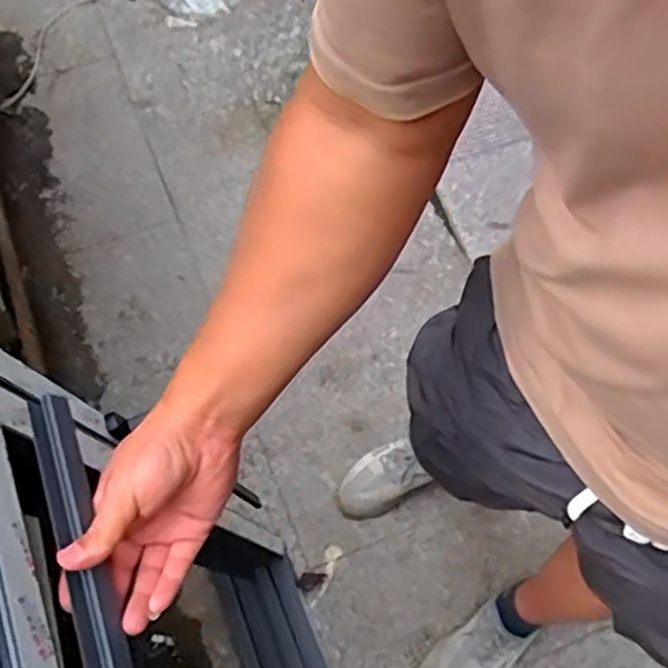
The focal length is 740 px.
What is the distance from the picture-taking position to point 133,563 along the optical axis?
1.817 feet

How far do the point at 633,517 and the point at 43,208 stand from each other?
159.9cm

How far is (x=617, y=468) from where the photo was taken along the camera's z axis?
0.56m

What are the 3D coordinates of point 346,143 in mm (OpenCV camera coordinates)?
(8, -110, 435)

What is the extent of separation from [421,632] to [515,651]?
6.60 inches

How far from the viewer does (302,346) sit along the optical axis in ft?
1.67

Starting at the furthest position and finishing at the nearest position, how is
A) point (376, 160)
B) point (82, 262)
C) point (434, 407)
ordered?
point (82, 262) > point (434, 407) > point (376, 160)

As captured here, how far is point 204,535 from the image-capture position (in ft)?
1.83

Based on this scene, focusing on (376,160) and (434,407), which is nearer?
(376,160)

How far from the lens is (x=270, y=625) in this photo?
50.67 inches

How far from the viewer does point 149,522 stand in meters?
0.55

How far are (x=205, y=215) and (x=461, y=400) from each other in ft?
3.85

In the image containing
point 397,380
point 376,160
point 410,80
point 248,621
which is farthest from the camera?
point 397,380

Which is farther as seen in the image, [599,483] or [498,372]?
[498,372]

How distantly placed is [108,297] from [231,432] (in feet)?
3.97

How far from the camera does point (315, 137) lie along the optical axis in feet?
1.45

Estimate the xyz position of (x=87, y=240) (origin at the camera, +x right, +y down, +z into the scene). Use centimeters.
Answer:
(-58.0, -21.6, 174.0)

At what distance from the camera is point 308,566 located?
53.10 inches

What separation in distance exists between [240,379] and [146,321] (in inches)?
46.09

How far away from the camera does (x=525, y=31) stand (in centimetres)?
29.4

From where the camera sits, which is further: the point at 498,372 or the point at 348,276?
the point at 498,372

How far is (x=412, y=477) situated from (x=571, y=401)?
0.81 metres

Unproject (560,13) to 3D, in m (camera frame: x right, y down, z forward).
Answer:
(0.083, -0.116, 0.276)
